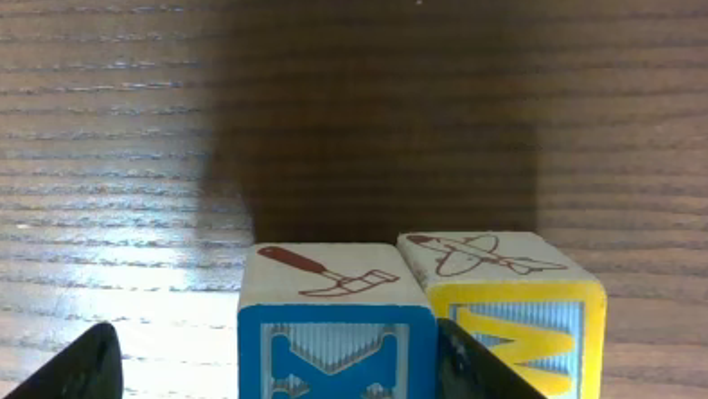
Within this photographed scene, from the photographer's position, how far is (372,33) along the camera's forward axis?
0.121m

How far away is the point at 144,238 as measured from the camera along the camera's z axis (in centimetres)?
12.6

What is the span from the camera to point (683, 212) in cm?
13.5

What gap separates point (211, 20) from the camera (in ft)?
0.384

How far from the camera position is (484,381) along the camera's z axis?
7.9 cm

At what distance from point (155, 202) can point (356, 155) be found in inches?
1.78

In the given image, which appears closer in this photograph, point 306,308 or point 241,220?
point 306,308

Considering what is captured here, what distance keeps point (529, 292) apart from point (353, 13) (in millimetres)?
63

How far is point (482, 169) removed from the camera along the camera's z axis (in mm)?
129

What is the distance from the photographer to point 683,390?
144mm

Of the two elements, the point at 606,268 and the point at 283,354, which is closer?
the point at 283,354

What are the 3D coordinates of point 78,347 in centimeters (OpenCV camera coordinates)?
(-3.9, 2.1, 7.9)

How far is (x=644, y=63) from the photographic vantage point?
0.416 ft

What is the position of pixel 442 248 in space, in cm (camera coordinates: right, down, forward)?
(1.7, 0.9, 11.8)

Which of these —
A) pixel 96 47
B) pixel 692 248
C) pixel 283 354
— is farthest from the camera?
pixel 692 248

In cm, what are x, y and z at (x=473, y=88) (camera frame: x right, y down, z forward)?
(2.4, -2.3, 12.5)

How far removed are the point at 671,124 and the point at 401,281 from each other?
7.0 cm

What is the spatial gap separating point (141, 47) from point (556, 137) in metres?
0.089

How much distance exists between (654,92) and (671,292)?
0.142 ft

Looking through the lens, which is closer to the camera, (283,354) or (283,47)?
(283,354)

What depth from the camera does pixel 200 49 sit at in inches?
4.65

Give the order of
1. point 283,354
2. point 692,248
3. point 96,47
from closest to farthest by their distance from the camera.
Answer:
point 283,354 → point 96,47 → point 692,248

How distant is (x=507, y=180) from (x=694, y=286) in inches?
1.84
